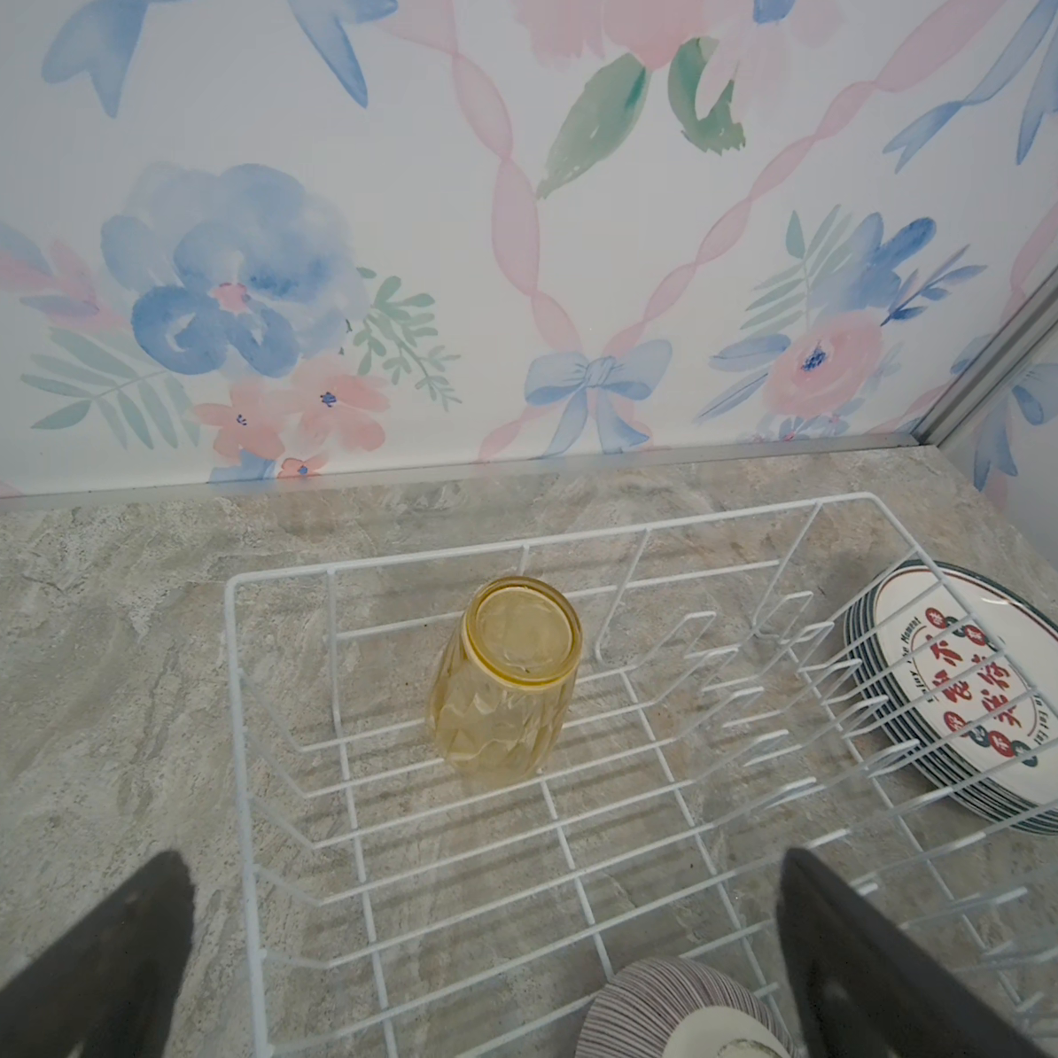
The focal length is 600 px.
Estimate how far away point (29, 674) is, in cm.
35.4
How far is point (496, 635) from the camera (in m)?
0.302
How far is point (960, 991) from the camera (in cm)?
6.5
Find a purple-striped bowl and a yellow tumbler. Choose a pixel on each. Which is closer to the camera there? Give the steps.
Purple-striped bowl: at (677, 1007), depth ≈ 26.1 cm
Yellow tumbler: at (502, 684), depth ≈ 28.7 cm
Compare the depths: 26.1 < 28.7
Answer: purple-striped bowl
